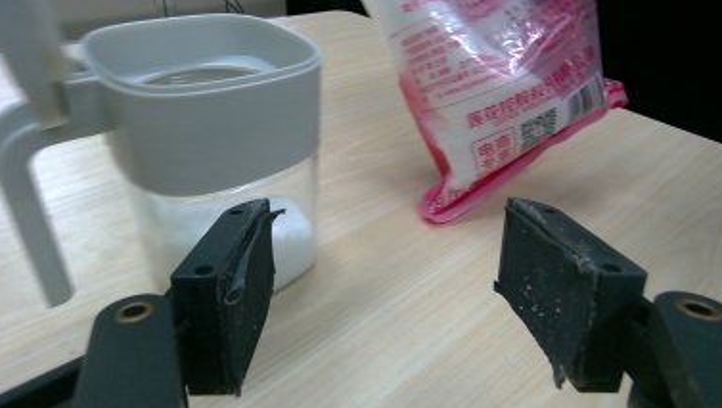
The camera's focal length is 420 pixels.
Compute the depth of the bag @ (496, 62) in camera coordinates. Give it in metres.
0.215 m

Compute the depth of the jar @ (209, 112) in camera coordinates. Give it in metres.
0.121 m

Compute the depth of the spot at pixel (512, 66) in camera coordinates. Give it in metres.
0.217 m

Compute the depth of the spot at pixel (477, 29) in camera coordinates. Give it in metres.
0.216 m

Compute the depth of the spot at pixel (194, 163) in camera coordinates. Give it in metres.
0.128 m

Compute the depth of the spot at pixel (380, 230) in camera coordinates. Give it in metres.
0.233 m

